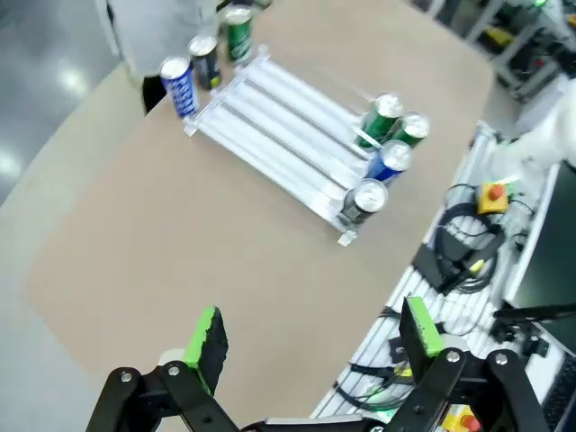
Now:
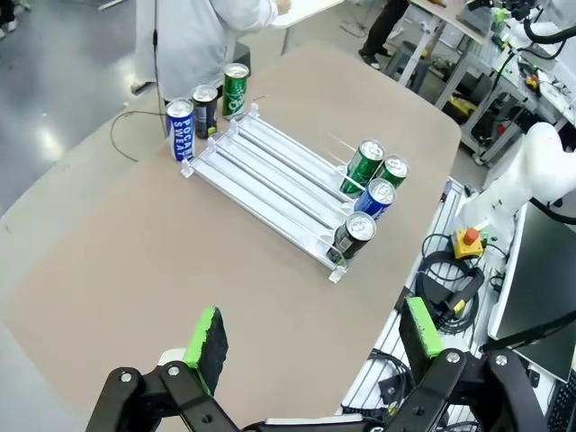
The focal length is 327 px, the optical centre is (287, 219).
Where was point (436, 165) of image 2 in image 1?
[464, 112]
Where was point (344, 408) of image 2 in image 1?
[352, 365]
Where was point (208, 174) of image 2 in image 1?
[212, 131]
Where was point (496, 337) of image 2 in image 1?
[512, 301]
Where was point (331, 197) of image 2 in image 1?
[345, 151]
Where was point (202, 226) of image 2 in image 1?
[208, 188]
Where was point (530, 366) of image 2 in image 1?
[541, 335]
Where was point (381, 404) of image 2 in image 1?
[389, 363]
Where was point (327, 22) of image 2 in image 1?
out of view
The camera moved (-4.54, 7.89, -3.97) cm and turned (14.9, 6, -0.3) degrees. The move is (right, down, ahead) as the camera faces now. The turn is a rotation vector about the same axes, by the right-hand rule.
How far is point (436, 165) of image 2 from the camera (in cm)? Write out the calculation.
In image 1: (464, 112)
Lens distortion: too large to triangulate
Depth by eye ~ 80.9 cm
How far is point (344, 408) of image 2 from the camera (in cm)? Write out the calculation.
In image 1: (352, 365)
Lens distortion: too large to triangulate
Depth by eye ~ 61.2 cm
